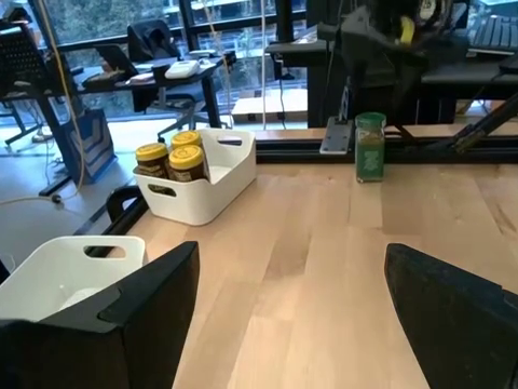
Input: How long is the green-lidded jar near [371, 120] please? Give it in mm.
Output: 109 mm
Input: check: width of the green-lidded jar near [371, 120] < 60 mm?
Output: yep
Input: Give the depth of the yellow-lidded spice jar near [187, 157] relative to the camera. Give it in mm.
Output: 498 mm
Input: Does a 30 mm opening suffice to grasp the yellow-lidded spice jar near [187, 157] across its width?
Output: nope
